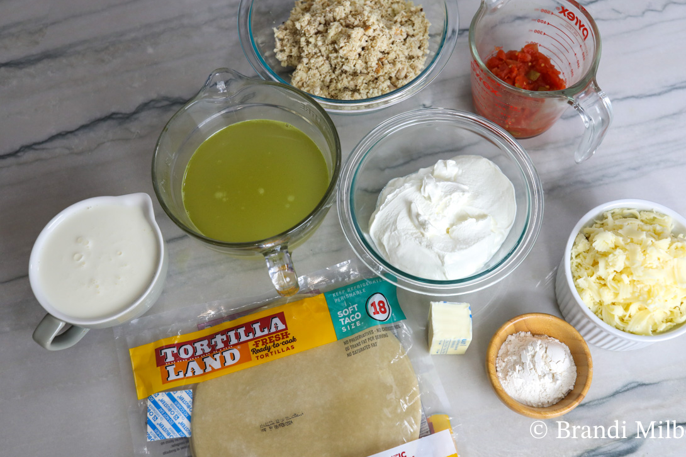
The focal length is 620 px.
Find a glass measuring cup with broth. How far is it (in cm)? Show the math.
Position in the image: (248, 169)
Edges: (209, 78), (298, 289)
Size in the image = √((298 − 209)² + (289 − 78)²) = 229 px
Physical size ≈ 19.3 cm
Distance = focal length × physical size ÷ size in the image = 620 × 19.3 ÷ 229 = 52.3 cm
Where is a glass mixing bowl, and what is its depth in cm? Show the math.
Position in the image: (424, 151)
Edges: (343, 171), (542, 208)
Size in the image = √((542 − 343)² + (208 − 171)²) = 202 px
Physical size ≈ 17.9 cm
Distance = focal length × physical size ÷ size in the image = 620 × 17.9 ÷ 202 = 54.9 cm
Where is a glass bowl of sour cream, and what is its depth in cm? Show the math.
Position in the image: (440, 203)
Edges: (339, 183), (541, 221)
Size in the image = √((541 − 339)² + (221 − 183)²) = 206 px
Physical size ≈ 17.0 cm
Distance = focal length × physical size ÷ size in the image = 620 × 17.0 ÷ 206 = 51.2 cm
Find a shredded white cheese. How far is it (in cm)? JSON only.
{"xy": [637, 272], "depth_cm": 48.2}
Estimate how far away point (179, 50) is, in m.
0.630
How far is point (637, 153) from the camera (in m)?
0.592
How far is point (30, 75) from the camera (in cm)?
62.7
